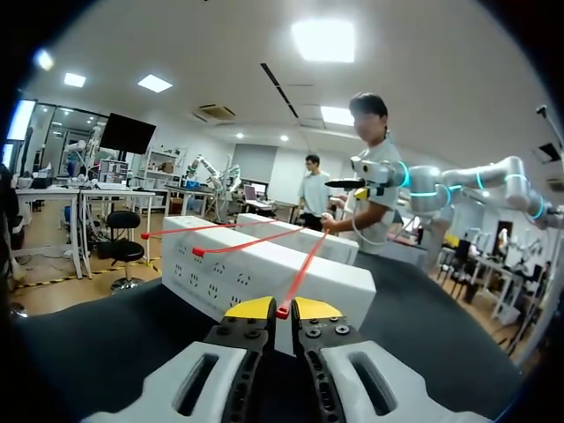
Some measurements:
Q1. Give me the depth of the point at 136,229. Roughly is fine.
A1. About 2.35 m.

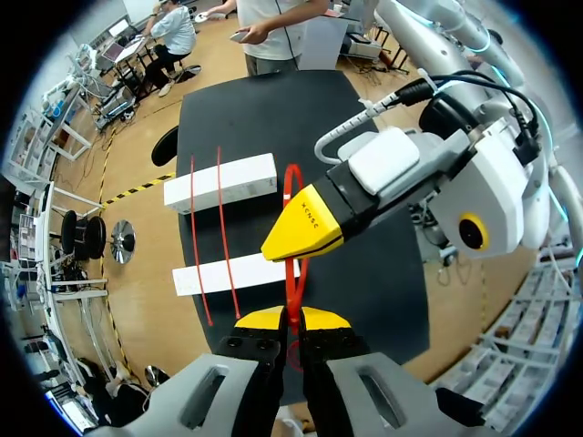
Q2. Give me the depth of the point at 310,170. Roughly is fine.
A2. About 0.54 m.

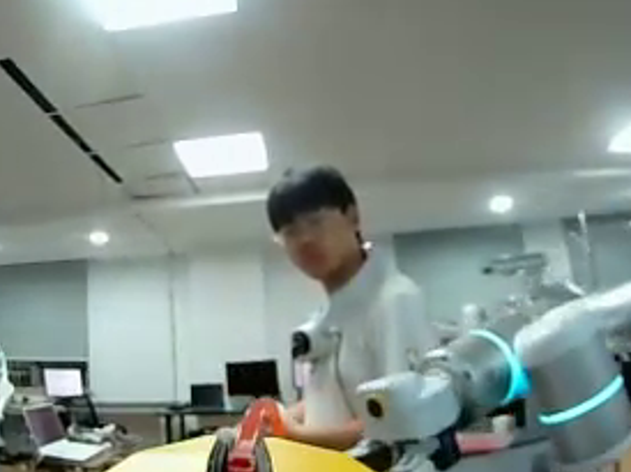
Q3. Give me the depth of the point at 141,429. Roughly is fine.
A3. About 4.62 m.

